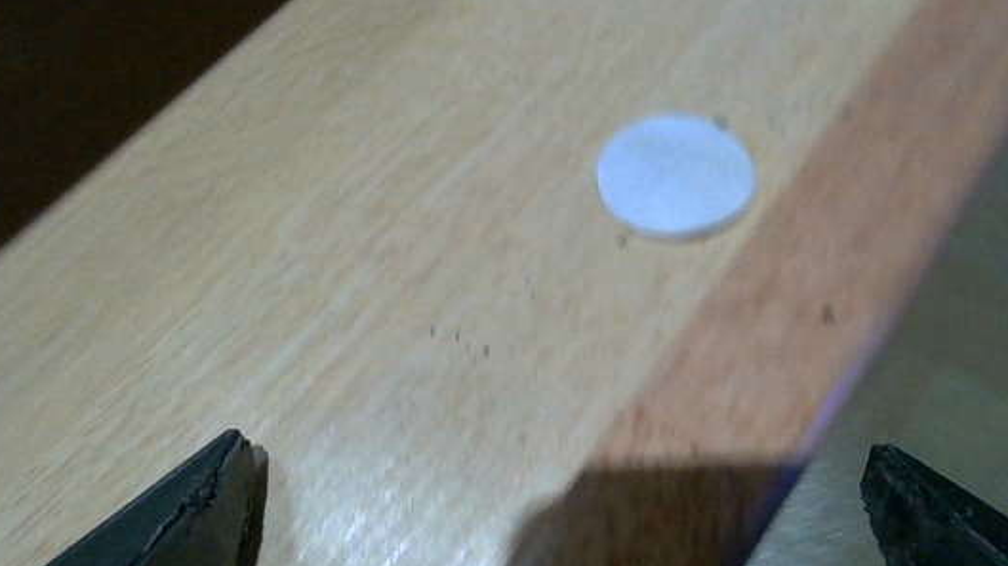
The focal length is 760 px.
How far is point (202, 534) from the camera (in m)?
0.087
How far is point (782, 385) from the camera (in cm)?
10.3
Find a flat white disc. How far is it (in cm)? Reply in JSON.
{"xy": [675, 176], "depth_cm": 12.3}
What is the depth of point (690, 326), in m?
0.111
